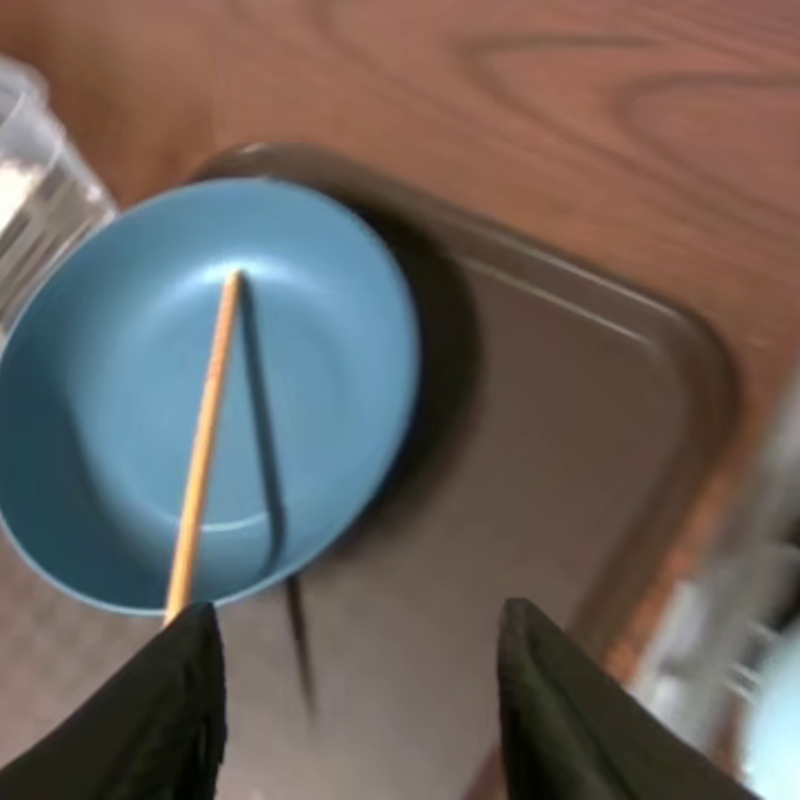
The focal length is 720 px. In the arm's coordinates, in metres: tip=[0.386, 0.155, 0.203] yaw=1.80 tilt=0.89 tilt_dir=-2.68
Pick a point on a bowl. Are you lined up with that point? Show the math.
Bowl: at (96, 385)
Spot straight below the gripper: (491, 705)
Error right in the picture ~ -0.185 m
Error up in the picture ~ 0.149 m
Picture right, in the arm's axes = (cos(yaw), sin(yaw)) = (cos(1.80), sin(1.80)) = (-0.227, 0.974)
Picture up, in the arm's axes = (-sin(yaw), cos(yaw)) = (-0.974, -0.227)
Move = error right * picture right + error up * picture up = -0.185 * (-0.227, 0.974) + 0.149 * (-0.974, -0.227) = (-0.103, -0.214) m
Goal = tip + move = (0.386, 0.155) + (-0.103, -0.214) = (0.283, -0.059) m
Length of the move = sqrt((-0.103)**2 + (-0.214)**2) = 0.237 m
Lined up (within 0.02 m)? 0.237 >= 0.02, so no
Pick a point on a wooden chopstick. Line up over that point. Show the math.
Wooden chopstick: at (205, 436)
Spot straight below the gripper: (491, 705)
Error right in the picture ~ -0.113 m
Error up in the picture ~ 0.109 m
Picture right, in the arm's axes = (cos(yaw), sin(yaw)) = (cos(1.80), sin(1.80)) = (-0.227, 0.974)
Picture up, in the arm's axes = (-sin(yaw), cos(yaw)) = (-0.974, -0.227)
Move = error right * picture right + error up * picture up = -0.113 * (-0.227, 0.974) + 0.109 * (-0.974, -0.227) = (-0.081, -0.135) m
Goal = tip + move = (0.386, 0.155) + (-0.081, -0.135) = (0.305, 0.020) m
Length of the move = sqrt((-0.081)**2 + (-0.135)**2) = 0.157 m
Lined up before moving (within 0.02 m)? 0.157 >= 0.02, so no
